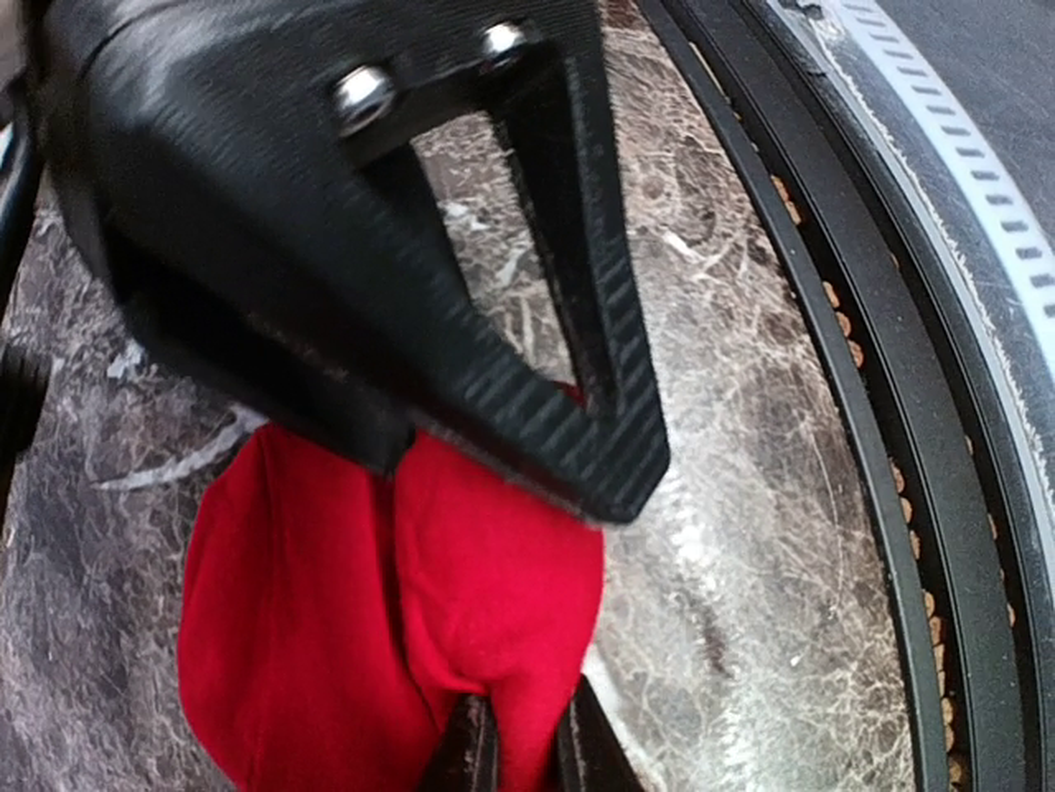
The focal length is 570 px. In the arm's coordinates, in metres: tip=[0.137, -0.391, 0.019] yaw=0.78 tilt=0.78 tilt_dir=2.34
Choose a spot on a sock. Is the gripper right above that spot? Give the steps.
Sock: at (525, 751)
Where the gripper would land: (526, 694)
Gap right in the picture ≈ -0.001 m
Gap up in the picture ≈ -0.006 m
Picture right, in the arm's axes = (cos(yaw), sin(yaw)) = (cos(0.78), sin(0.78)) = (0.711, 0.703)
Picture up, in the arm's axes = (-sin(yaw), cos(yaw)) = (-0.703, 0.711)
Move = gap right × picture right + gap up × picture up = -0.001 × (0.711, 0.703) + (-0.006) × (-0.703, 0.711) = (0.004, -0.005) m
New position = tip + move = (0.137, -0.391) + (0.004, -0.005) = (0.141, -0.396) m
Distance to move = √(0.004² + (-0.005)²) = 0.006 m
Lined up (within 0.02 m)? 0.006 < 0.02, so yes
